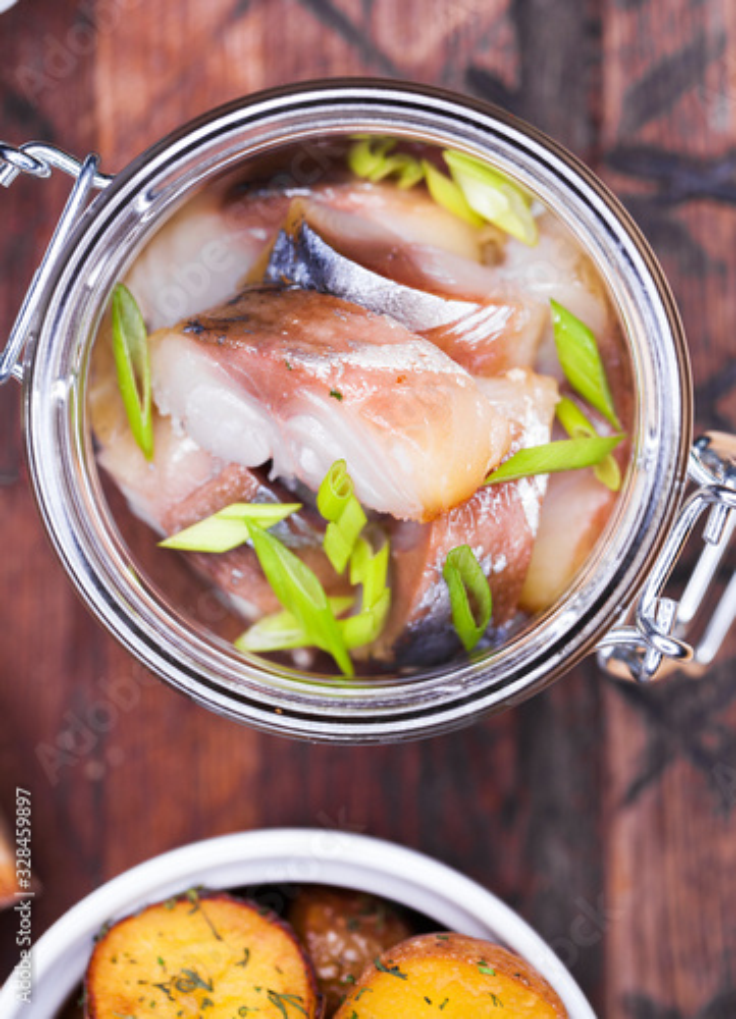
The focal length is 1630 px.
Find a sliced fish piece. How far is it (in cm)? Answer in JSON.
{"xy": [327, 398], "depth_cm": 22.5}
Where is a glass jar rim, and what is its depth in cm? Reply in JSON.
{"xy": [104, 545], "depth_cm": 24.2}
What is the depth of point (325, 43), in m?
0.280
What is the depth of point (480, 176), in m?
0.242
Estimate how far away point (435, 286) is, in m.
0.233
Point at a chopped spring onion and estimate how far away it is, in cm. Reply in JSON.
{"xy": [133, 365], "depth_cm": 23.7}
